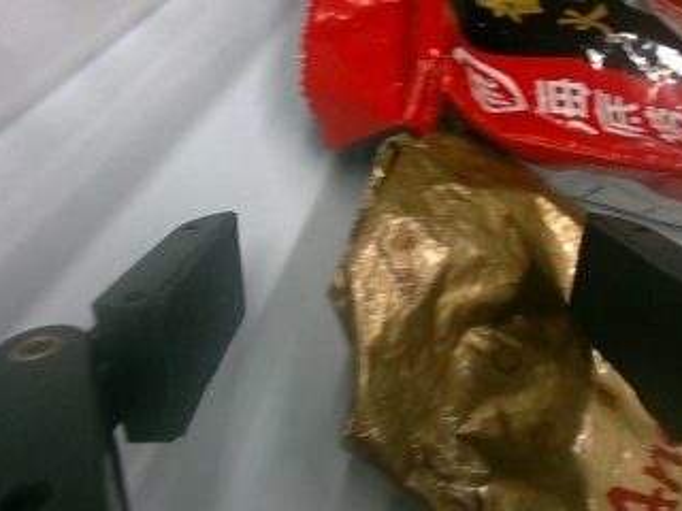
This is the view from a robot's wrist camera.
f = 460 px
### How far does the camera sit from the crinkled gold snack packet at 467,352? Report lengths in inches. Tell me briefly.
The distance from the camera to the crinkled gold snack packet at 467,352 is 3.2 in.

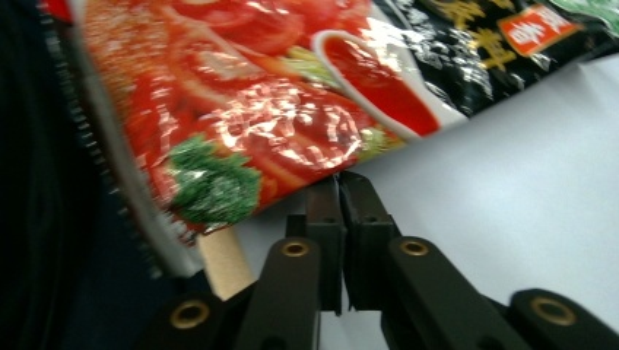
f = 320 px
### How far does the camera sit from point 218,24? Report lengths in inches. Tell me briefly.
The distance from the camera to point 218,24 is 4.9 in.

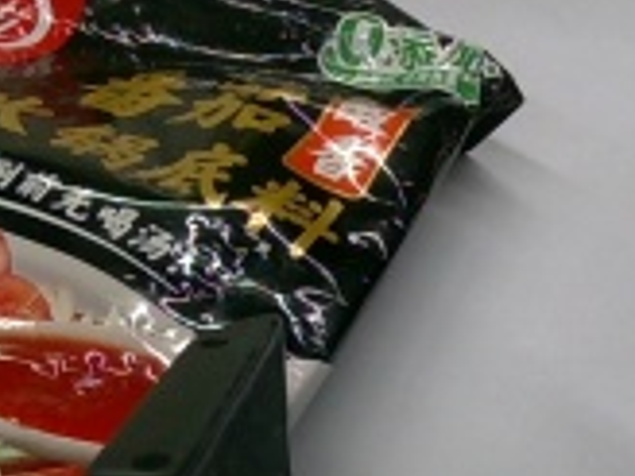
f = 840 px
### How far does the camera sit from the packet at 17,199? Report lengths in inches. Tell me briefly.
The distance from the camera to the packet at 17,199 is 5.8 in.

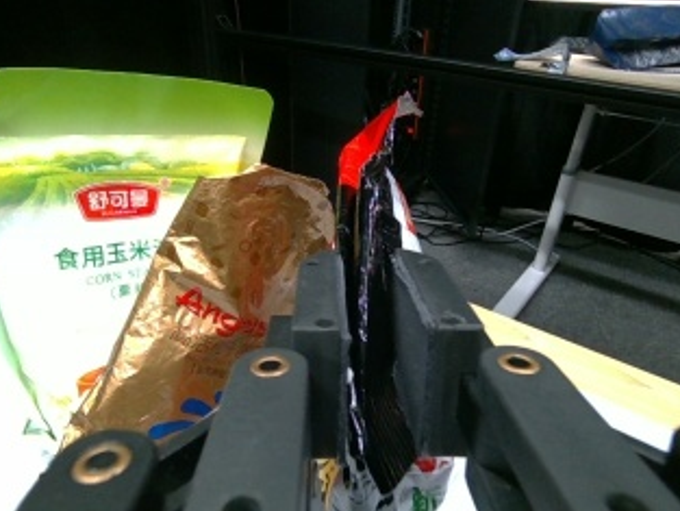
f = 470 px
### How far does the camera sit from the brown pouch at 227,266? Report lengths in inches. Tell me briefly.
The distance from the camera to the brown pouch at 227,266 is 8.4 in.

